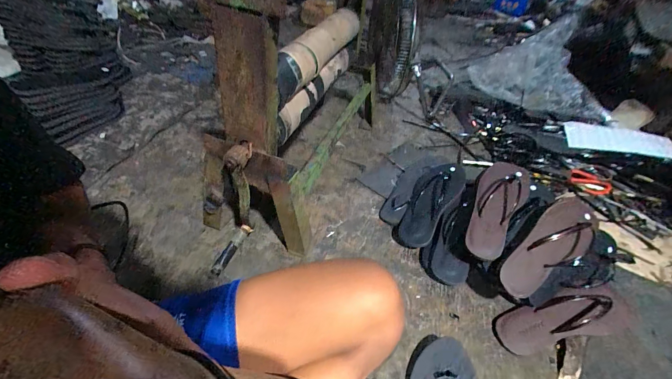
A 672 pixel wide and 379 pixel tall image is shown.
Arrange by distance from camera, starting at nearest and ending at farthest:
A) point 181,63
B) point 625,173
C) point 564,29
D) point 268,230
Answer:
1. point 268,230
2. point 625,173
3. point 564,29
4. point 181,63

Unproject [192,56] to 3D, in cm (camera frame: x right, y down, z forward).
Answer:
(-70.9, -65.5, 147.2)

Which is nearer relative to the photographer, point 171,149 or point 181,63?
point 171,149

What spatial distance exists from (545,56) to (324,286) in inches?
47.17

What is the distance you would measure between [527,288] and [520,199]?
182 mm

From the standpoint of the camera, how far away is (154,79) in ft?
4.012

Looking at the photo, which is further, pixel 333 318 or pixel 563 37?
pixel 563 37

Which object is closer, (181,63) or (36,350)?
(36,350)

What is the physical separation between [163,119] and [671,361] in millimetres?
1425

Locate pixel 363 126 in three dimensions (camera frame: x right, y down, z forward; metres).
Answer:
(0.096, -0.221, 1.050)

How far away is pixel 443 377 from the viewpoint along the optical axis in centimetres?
45.8

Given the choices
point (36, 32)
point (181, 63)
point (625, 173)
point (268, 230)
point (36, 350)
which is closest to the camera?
point (36, 350)

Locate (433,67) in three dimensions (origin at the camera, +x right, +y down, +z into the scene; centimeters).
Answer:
(44.6, -55.9, 136.2)

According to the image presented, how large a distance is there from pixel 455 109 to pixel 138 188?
1103mm

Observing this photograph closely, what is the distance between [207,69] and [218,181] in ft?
3.172

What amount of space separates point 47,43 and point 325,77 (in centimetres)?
100.3

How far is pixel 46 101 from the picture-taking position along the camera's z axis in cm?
92.8

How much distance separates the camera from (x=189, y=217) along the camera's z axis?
2.438 feet

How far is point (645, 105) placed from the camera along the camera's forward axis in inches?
39.36

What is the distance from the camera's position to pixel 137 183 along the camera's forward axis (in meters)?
0.809

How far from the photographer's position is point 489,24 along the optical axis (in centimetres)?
196.4

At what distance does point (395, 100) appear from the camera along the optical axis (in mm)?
1183

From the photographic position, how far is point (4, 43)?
92.1 cm
